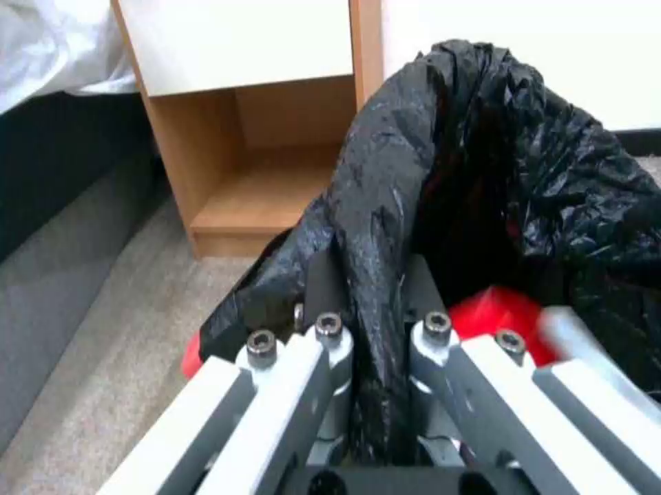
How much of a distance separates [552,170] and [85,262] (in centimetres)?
78.7

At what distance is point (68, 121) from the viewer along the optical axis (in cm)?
55.2

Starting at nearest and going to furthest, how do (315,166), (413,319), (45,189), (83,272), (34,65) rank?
(413,319) < (34,65) < (45,189) < (83,272) < (315,166)

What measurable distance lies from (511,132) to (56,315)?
2.343 ft

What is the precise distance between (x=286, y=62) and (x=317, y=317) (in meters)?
0.477

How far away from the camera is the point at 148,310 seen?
0.658 metres

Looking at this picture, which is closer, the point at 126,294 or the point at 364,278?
the point at 364,278

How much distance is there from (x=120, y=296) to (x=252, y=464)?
2.502ft

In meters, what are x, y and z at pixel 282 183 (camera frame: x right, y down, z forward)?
(-0.110, -0.110, 0.782)

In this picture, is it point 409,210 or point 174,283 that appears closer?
point 409,210

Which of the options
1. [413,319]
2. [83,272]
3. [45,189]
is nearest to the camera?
[413,319]

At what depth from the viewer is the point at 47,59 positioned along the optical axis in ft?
1.427

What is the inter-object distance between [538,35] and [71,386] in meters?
1.021

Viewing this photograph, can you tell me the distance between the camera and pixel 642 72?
69.8 centimetres

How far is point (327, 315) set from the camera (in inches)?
3.80

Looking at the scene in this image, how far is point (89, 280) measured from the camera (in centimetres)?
67.7

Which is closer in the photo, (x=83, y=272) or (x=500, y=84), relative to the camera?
(x=500, y=84)

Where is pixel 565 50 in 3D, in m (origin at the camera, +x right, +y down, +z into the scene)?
(0.499, -0.311, 0.707)

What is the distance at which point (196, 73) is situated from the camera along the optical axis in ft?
1.808

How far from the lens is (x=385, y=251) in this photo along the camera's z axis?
4.19 inches

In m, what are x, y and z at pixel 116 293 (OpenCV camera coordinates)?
(-0.452, 0.075, 0.705)

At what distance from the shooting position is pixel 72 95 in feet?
1.813

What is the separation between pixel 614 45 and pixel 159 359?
3.259 ft
